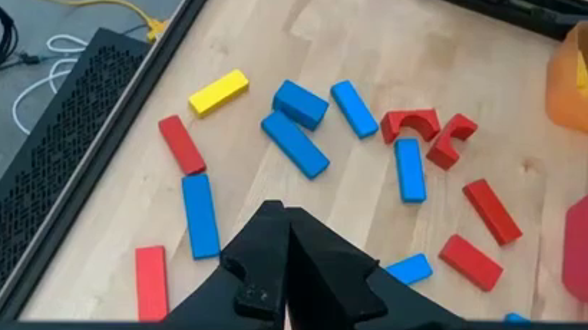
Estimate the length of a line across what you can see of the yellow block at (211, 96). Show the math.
True span ≈ 7.6 cm
Opposite edges: (193, 108), (244, 77)
Span in pixels = √((244 - 193)² + (108 - 77)²) = 60 px
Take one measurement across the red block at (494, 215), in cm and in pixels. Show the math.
True span ≈ 7.4 cm
Opposite edges: (472, 183), (511, 239)
Span in pixels = √((511 - 472)² + (239 - 183)²) = 68 px
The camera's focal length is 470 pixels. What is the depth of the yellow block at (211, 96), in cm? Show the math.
Distance = focal length · true span / span in pixels = 470 · 7.6 / 60 = 59.5 cm
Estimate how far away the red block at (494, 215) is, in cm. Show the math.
Distance = focal length · true span / span in pixels = 470 · 7.4 / 68 = 51.1 cm
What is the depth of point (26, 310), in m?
0.461
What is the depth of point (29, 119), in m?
1.485
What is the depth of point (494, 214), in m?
0.526
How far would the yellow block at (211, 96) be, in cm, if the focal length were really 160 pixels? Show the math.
Distance = focal length · true span / span in pixels = 160 · 7.6 / 60 = 20.3 cm
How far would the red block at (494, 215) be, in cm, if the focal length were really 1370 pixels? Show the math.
Distance = focal length · true span / span in pixels = 1370 · 7.4 / 68 = 149.1 cm
